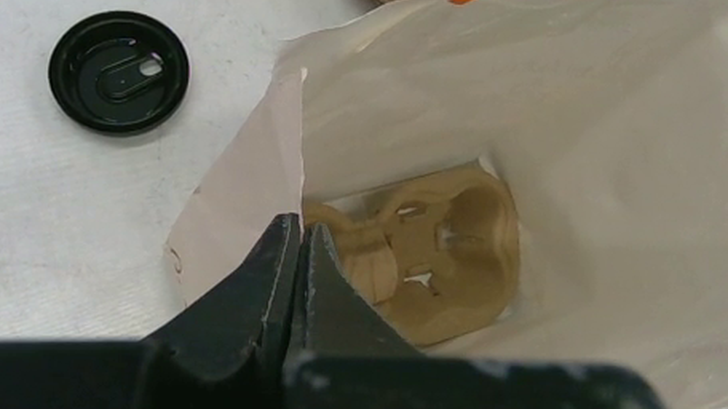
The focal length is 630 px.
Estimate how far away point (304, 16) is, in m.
0.498
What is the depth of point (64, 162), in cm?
40.6
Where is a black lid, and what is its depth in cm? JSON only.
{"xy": [118, 66], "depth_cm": 43.4}
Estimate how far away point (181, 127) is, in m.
0.435
